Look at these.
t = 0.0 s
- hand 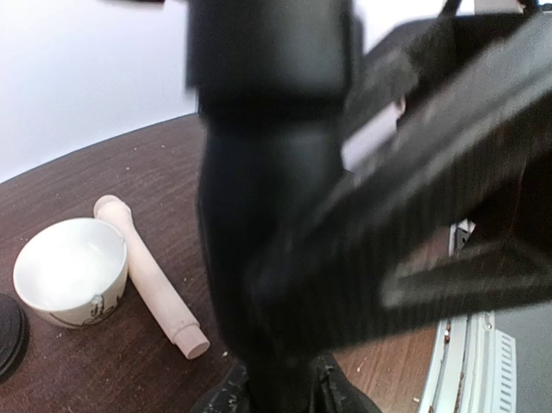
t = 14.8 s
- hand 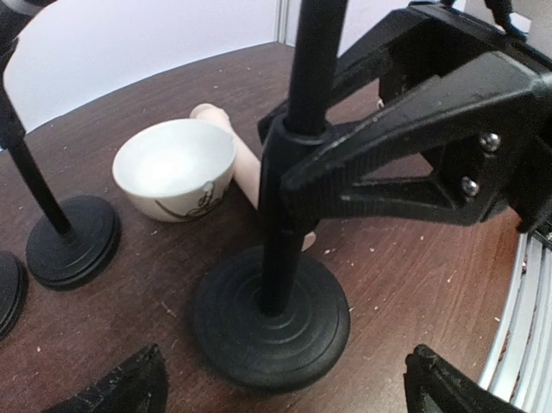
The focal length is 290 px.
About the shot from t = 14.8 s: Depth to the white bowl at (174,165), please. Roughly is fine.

29cm.

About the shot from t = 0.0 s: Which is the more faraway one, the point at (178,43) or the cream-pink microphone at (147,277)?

The point at (178,43).

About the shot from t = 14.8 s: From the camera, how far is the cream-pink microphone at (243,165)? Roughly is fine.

29cm.

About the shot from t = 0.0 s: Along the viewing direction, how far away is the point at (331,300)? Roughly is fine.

4cm.

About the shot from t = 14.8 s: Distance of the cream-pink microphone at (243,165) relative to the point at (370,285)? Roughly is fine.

17cm.

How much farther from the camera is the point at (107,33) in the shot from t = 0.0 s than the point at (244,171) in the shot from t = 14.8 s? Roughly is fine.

17cm.

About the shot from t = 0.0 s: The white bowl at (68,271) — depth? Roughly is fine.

24cm.

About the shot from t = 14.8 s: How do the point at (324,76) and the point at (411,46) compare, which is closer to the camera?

The point at (324,76).

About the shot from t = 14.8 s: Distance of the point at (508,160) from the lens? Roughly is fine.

7cm.

